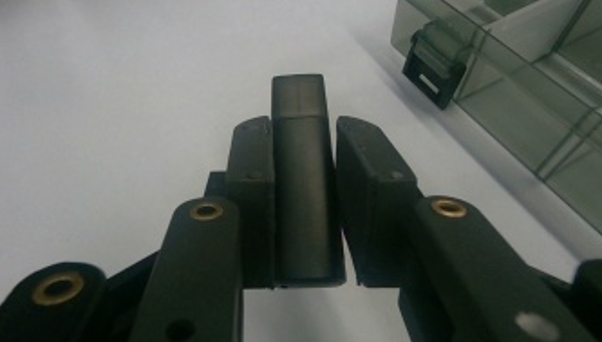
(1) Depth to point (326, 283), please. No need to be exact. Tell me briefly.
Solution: About 0.09 m from the camera.
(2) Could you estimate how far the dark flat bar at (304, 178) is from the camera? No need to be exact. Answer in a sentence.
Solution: It's roughly 0.10 m from the lens.
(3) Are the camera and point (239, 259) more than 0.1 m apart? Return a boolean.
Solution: False
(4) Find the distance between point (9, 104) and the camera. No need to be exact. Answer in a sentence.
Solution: The camera is 0.19 m from point (9, 104).
